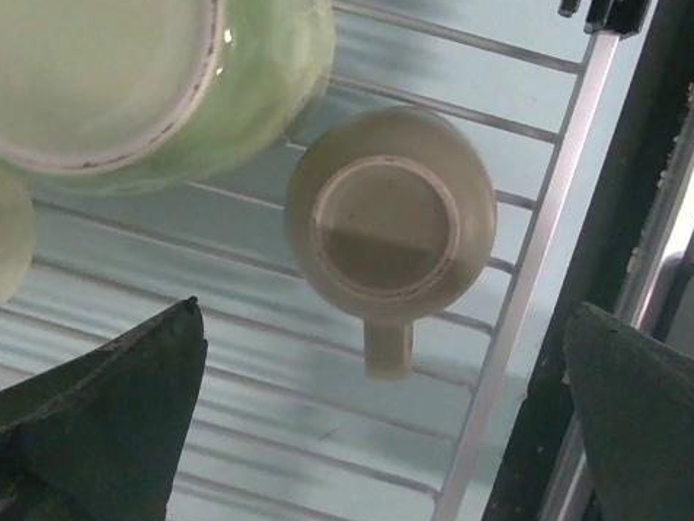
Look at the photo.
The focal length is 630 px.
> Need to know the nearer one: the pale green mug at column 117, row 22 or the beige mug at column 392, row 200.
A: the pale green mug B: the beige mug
A: the pale green mug
